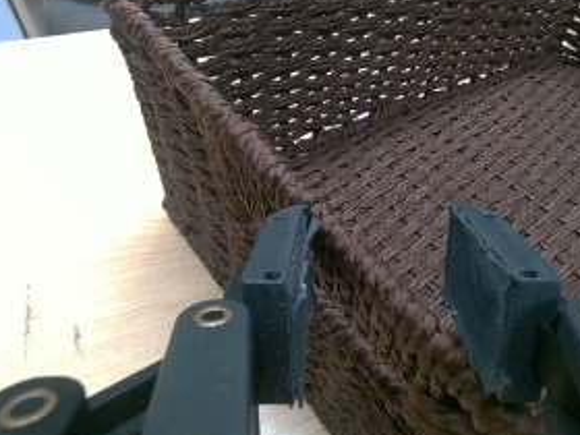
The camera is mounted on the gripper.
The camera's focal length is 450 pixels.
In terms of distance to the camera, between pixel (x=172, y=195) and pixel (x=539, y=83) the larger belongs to pixel (x=539, y=83).
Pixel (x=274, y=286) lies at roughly 7.3 centimeters from the camera.
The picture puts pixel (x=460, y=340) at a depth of 8.4 centimeters.
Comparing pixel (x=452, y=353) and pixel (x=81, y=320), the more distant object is pixel (x=81, y=320).
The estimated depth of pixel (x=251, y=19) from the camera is 22.3 centimeters.
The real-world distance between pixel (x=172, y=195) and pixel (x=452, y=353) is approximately 18.4 centimeters.
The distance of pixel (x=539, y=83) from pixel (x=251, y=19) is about 25.2 centimeters.
